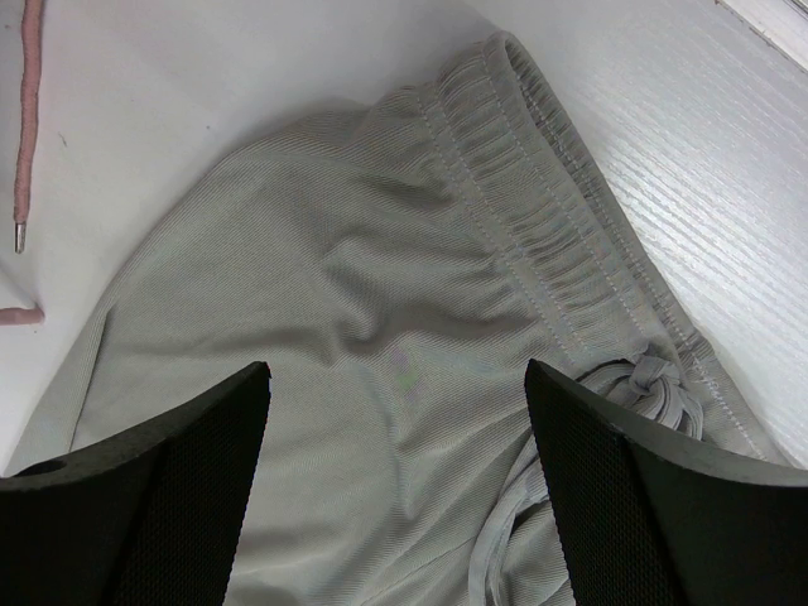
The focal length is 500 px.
- Estimate the camera's range to the knotted drawstring near 647,388.
A) 0.369 m
B) 0.173 m
- B) 0.173 m
- The gripper must shift which way to line up with the knotted drawstring near 647,388, left or right?
A) right
B) left
- A) right
